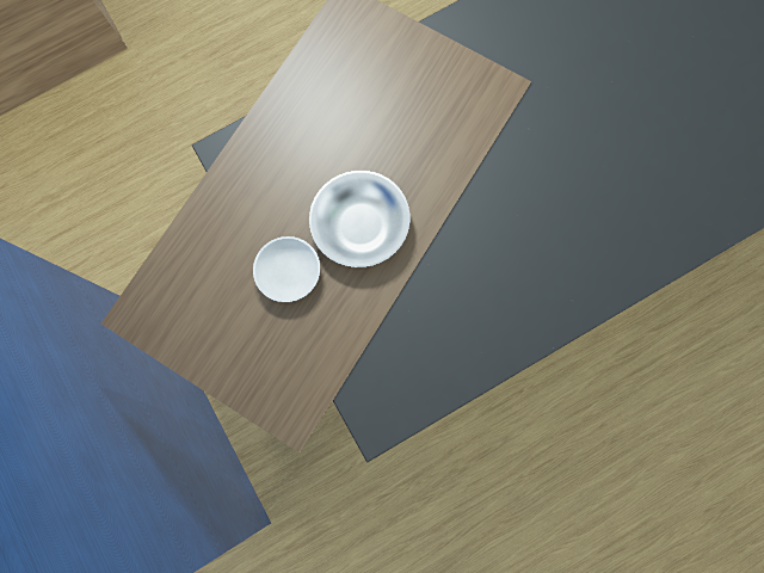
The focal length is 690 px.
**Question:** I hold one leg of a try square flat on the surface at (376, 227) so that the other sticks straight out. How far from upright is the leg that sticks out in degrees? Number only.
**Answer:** 0

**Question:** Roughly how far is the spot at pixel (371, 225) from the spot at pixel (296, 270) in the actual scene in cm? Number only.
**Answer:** 13.8

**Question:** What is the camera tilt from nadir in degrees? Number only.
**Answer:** 12

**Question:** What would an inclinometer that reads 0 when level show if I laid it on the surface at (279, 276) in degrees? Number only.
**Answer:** 1

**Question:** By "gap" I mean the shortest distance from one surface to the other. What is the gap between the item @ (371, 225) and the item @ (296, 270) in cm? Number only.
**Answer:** 1.0

